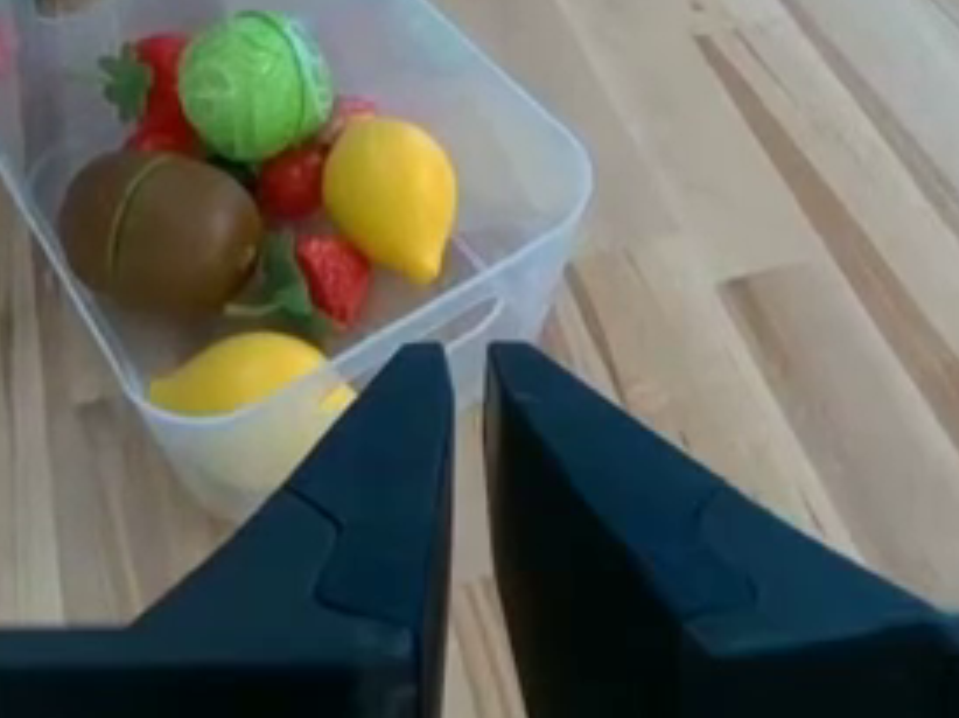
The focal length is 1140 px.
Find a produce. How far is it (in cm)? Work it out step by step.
Pixel: (155, 215)
Opposite edges: (63, 200), (253, 263)
Size in pixels = √((253 - 63)² + (263 - 200)²) = 200 px
True size ≈ 6.5 cm
Depth = focal length × true size / size in pixels = 1140 × 6.5 / 200 = 37.0 cm
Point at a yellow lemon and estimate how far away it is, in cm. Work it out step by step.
Pixel: (390, 173)
Opposite edges: (373, 257), (406, 124)
Size in pixels = √((406 - 373)² + (257 - 124)²) = 137 px
True size ≈ 4.0 cm
Depth = focal length × true size / size in pixels = 1140 × 4.0 / 137 = 33.3 cm
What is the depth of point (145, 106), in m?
0.402
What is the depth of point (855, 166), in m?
0.416
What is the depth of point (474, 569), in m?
0.329
